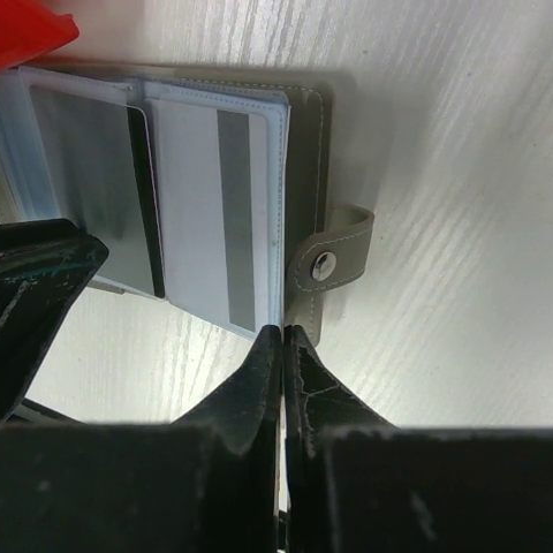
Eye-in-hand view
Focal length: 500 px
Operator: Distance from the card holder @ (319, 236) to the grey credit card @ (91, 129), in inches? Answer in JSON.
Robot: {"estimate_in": 3.7}
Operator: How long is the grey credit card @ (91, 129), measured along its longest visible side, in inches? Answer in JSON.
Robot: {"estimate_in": 3.2}
